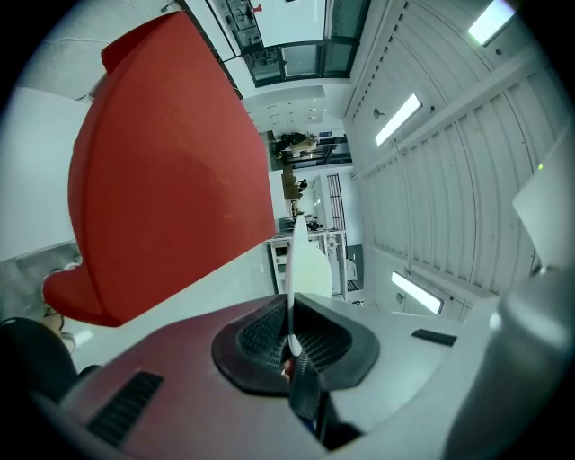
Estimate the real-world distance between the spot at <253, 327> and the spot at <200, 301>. 45.7in.
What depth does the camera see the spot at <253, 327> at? 2.5in.
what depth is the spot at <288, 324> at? 3.7in.
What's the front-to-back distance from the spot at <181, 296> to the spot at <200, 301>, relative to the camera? 6.1in.
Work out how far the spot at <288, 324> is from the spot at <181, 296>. 40.2in.
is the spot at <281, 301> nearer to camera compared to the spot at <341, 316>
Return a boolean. False
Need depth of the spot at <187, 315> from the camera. 28.6in.
